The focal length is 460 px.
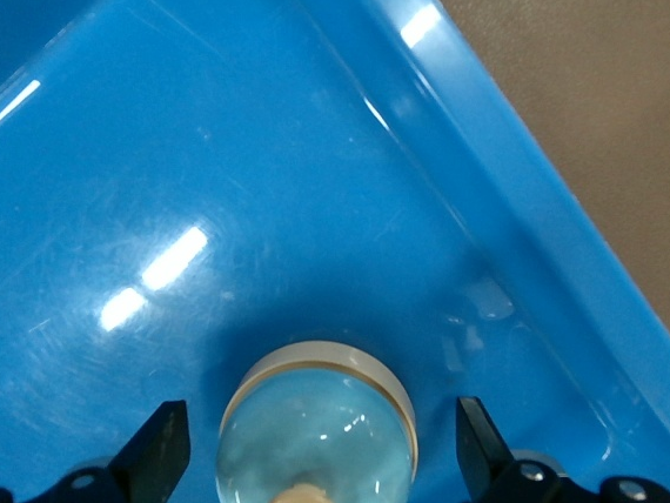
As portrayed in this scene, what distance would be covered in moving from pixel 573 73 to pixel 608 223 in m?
0.048

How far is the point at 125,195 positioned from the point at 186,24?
0.188 ft

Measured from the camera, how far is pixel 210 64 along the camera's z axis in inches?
5.52

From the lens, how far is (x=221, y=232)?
0.149m

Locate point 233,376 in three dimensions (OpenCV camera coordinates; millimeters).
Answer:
(-35, 43, 158)

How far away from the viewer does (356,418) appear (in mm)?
128

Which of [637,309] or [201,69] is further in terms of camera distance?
[201,69]

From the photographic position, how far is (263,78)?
0.457ft

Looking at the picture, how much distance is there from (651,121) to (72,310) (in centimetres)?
19.7

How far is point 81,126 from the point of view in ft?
0.481

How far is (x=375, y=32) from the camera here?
0.364ft

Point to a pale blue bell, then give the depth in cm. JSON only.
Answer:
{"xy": [316, 437], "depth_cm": 12.4}

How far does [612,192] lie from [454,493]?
11.4 centimetres

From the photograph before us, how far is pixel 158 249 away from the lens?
151mm

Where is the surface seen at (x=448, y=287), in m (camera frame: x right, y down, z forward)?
(0.037, 0.011, 0.145)

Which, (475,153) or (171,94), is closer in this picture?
(475,153)

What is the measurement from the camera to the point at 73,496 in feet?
0.334

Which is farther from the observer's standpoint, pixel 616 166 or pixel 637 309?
pixel 616 166
